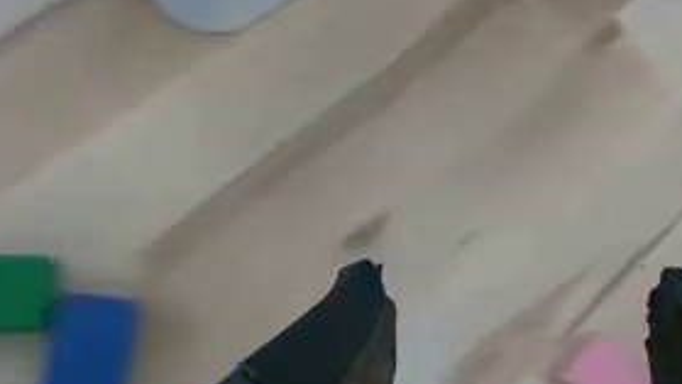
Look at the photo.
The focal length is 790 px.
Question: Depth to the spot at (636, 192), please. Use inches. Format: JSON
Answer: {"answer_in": 12.9}

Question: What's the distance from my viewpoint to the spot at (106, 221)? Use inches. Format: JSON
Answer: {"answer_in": 11.7}

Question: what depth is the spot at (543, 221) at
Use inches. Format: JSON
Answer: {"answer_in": 12.6}

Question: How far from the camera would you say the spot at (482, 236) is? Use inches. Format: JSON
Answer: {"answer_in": 12.4}

